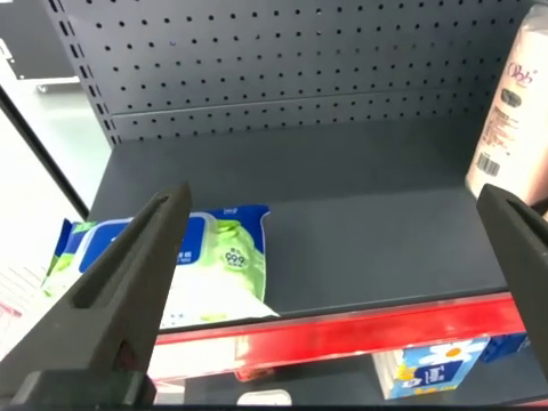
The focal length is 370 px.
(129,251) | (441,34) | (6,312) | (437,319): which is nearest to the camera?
(129,251)

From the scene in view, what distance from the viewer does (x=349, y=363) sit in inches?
27.49

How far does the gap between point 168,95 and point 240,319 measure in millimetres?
336

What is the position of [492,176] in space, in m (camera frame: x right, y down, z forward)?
(0.234, -0.031, 0.377)

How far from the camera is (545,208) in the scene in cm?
38.8

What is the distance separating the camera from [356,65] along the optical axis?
51.0 cm

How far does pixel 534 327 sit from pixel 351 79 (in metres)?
0.485

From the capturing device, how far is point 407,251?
0.392 m

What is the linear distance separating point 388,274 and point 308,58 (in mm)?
306

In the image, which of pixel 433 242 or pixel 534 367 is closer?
pixel 433 242

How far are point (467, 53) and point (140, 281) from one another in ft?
1.839

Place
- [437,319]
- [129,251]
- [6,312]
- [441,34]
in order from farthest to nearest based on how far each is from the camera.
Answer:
[6,312], [441,34], [437,319], [129,251]

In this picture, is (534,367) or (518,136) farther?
(534,367)

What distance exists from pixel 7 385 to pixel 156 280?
4.0cm

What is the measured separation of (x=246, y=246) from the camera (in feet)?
1.172

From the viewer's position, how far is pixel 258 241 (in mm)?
376

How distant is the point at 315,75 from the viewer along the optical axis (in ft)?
1.693

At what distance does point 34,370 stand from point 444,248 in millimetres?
396

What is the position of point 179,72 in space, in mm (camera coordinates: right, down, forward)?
(-122, -174, 500)

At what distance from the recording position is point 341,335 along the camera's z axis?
32.9 cm

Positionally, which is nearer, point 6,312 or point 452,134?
point 452,134

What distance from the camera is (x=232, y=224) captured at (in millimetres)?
373

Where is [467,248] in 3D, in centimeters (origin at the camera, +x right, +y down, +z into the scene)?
(21.2, 4.7, 38.7)
